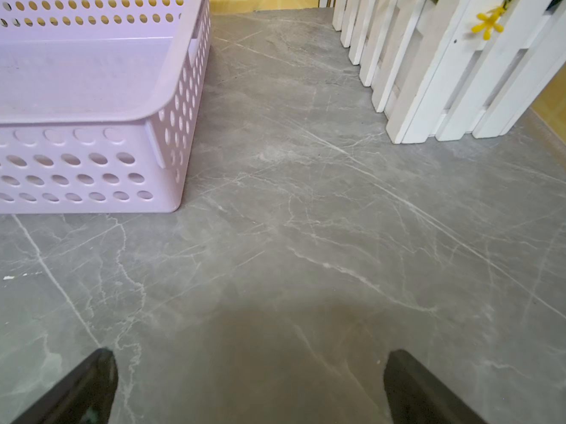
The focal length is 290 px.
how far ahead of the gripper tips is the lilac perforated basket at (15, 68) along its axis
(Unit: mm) Roughly 265 mm.
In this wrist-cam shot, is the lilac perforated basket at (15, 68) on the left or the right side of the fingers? Left, as far as I can tell.
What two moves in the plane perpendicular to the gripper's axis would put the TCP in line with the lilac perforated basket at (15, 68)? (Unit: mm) It's 244 mm left and 69 mm up.
